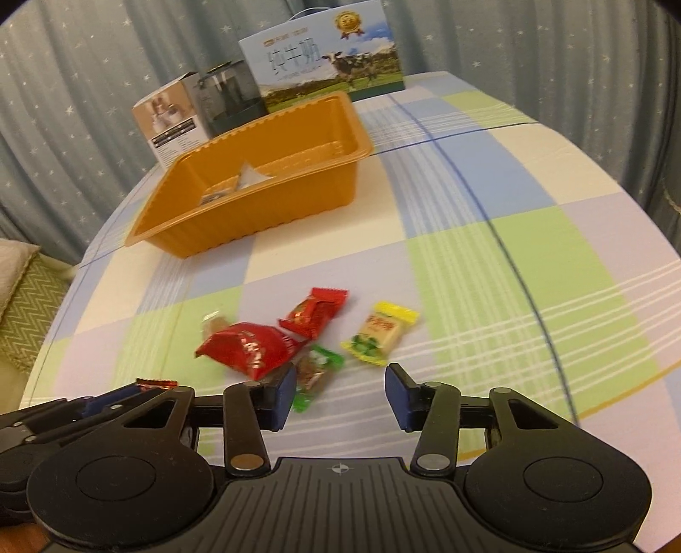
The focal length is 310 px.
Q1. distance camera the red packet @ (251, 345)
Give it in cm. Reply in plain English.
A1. That's 18.6 cm.

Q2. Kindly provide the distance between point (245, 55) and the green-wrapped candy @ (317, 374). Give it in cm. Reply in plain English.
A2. roughly 59.1 cm

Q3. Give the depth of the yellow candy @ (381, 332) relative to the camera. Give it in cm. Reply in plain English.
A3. The yellow candy @ (381, 332) sits about 19.3 cm away.

